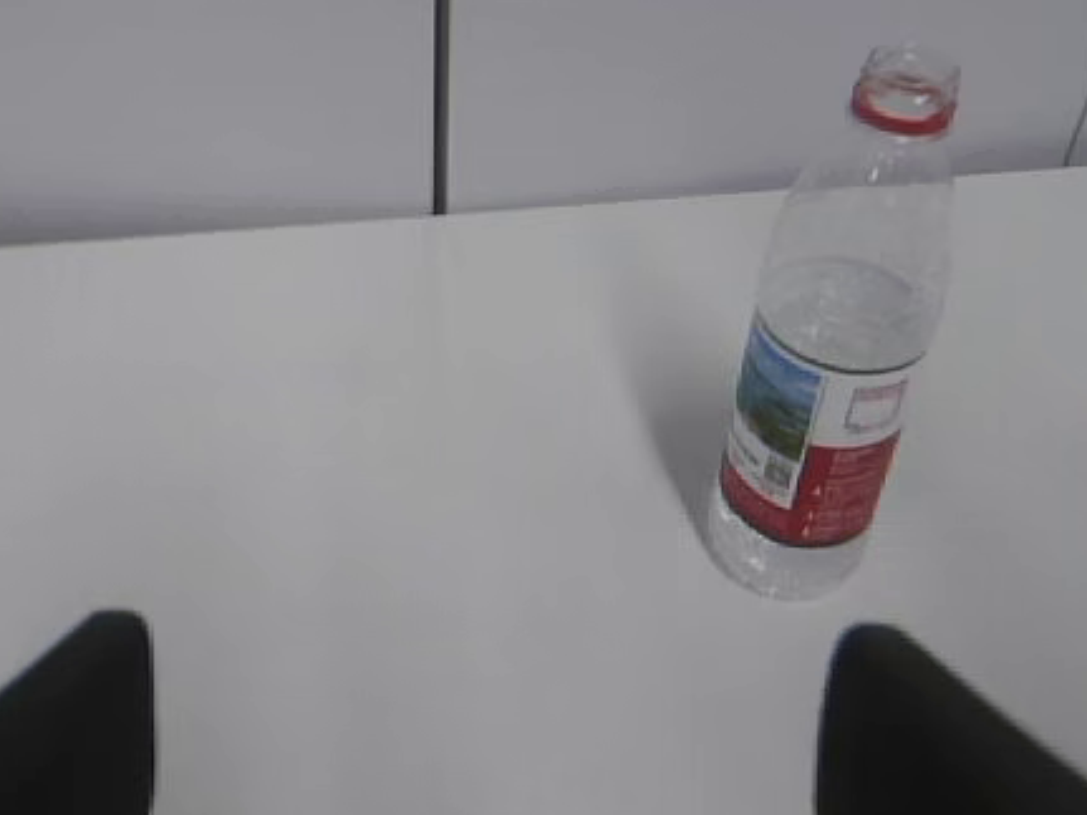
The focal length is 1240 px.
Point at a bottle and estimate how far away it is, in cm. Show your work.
Location: (856, 268)
Opposite edges: (758, 295), (927, 347)
Size in the image = √((927 - 758)² + (347 - 295)²) = 177 px
Physical size ≈ 5.8 cm
Depth = focal length · physical size / size in the image = 1240 · 5.8 / 177 = 40.6 cm
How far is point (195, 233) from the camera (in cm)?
67.8
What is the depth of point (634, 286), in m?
0.648
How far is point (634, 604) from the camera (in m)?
0.484
